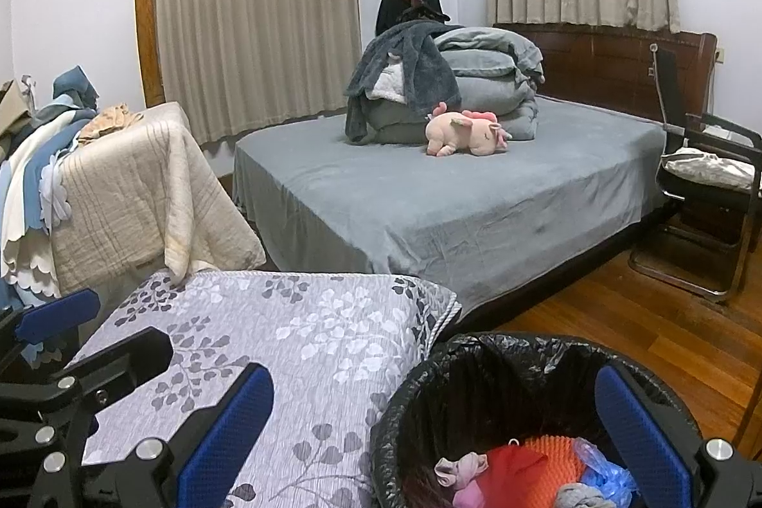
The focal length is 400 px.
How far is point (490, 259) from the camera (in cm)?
108.6
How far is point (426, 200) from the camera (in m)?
1.000
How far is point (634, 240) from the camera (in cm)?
166.8
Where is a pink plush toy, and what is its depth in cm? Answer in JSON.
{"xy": [449, 132], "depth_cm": 136.4}
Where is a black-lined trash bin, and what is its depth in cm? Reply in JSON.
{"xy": [484, 390], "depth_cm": 45.9}
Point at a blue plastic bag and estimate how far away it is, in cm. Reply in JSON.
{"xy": [613, 480], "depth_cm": 35.9}
